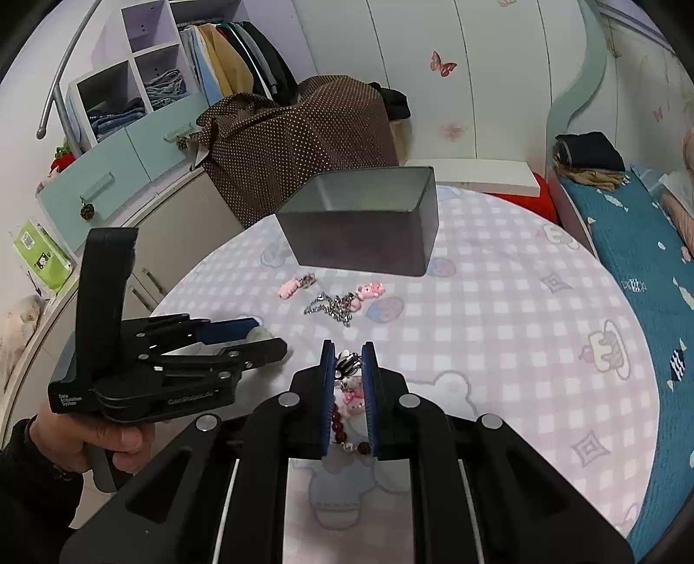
> Checking: how far is the point at (155, 416) from my camera right now?
3.9 inches
> Please estimate how far the point at (225, 83) lies from the point at (155, 416).
45.8 inches
> Camera distance of the point at (209, 168)?
31.8 inches
> Between the point at (225, 83) and the point at (135, 160), which is nearer the lens?
The point at (135, 160)
> Is the gap between the camera and the point at (430, 126) smaller than 80 inches? Return a boolean.
True
> The point at (223, 260) — depth?
14.1 inches
> what depth is the point at (503, 294) at
7.7 inches
> The point at (223, 260) is how far from the point at (503, 294)?
13.8 inches
